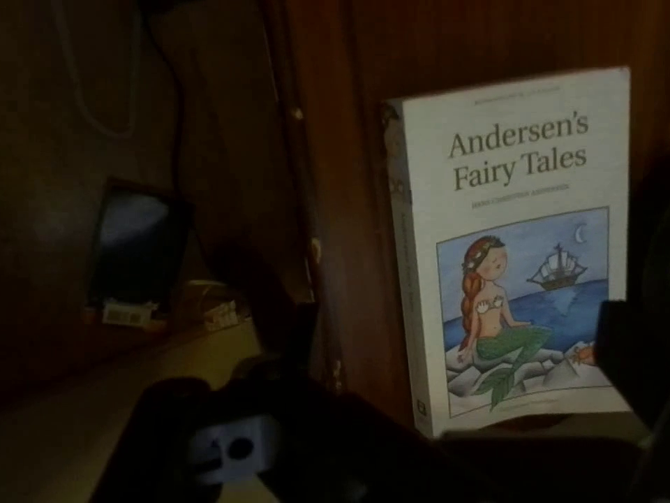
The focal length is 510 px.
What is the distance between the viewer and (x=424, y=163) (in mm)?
240

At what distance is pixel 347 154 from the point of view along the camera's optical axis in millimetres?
249

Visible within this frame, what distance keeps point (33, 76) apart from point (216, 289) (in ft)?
1.094

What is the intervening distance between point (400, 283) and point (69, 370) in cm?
59.2

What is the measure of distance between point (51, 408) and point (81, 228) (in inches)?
8.79

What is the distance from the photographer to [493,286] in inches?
10.73

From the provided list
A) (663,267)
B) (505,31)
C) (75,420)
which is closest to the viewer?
(505,31)

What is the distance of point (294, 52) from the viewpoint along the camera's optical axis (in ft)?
0.738

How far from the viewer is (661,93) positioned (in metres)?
0.333

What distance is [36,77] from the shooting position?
0.620 metres

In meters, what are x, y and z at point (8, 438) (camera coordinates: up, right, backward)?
(-0.212, -0.369, -0.605)

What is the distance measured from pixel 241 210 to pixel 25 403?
0.362m

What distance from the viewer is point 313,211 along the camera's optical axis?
0.248 meters

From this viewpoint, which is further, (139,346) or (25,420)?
(139,346)

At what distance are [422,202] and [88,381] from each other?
0.597m

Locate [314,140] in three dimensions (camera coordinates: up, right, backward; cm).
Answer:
(5.1, -0.9, -23.9)

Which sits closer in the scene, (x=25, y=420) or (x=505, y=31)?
(x=505, y=31)

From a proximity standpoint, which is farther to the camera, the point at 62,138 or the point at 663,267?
the point at 62,138

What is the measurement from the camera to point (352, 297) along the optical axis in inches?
10.66

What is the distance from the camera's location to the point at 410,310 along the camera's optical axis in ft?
0.906

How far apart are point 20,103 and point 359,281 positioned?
1.790 feet

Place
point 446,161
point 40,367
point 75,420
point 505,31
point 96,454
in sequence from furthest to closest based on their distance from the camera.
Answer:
1. point 40,367
2. point 75,420
3. point 96,454
4. point 505,31
5. point 446,161

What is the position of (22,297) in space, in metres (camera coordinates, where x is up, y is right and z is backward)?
(-0.058, -0.387, -0.663)
